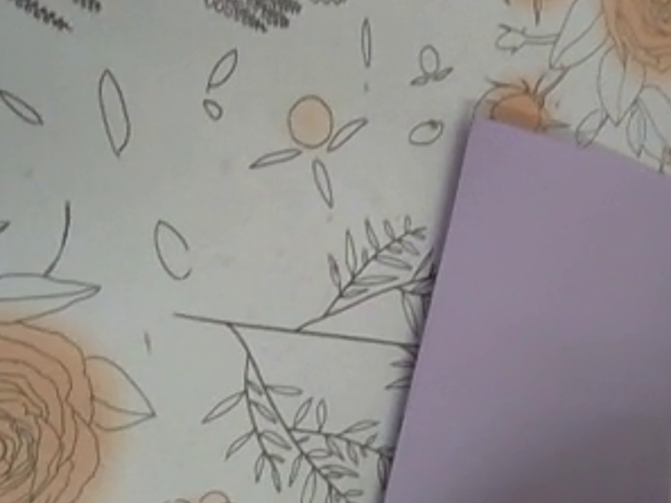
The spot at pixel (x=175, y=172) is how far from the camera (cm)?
The camera is 15.3 centimetres from the spot at pixel (x=175, y=172).
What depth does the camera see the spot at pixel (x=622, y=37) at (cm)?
Roughly 19.9 centimetres from the viewpoint.
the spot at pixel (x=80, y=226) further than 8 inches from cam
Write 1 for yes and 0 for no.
0
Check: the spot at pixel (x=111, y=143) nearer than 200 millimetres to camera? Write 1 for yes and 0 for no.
1
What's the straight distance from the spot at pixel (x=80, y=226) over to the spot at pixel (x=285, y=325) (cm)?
They're about 4.2 centimetres apart.
